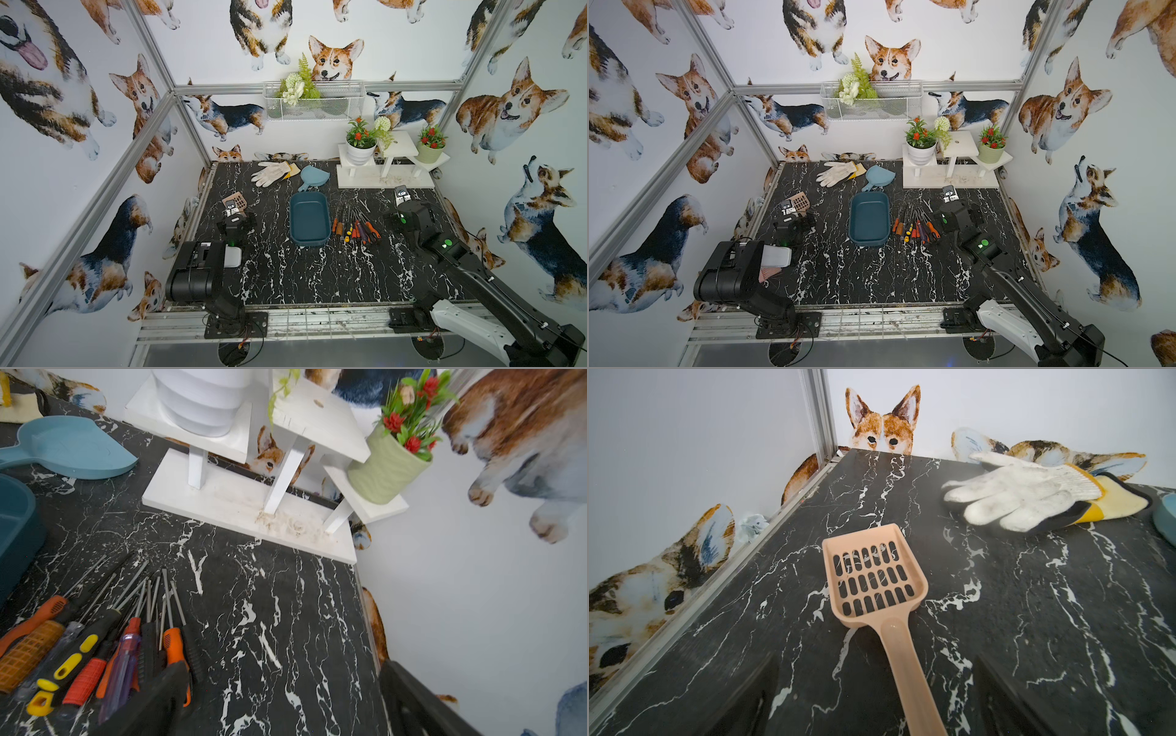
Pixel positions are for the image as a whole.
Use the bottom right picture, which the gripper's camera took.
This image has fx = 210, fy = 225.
Exercise: find the lateral displacement from the fingertips to the peach slotted scoop at 871,574. (Unit: inches) 0.3 inches left
How far must the end effector move forward until its tips are level with the peach slotted scoop at 871,574? (Unit: inches) 4.7 inches
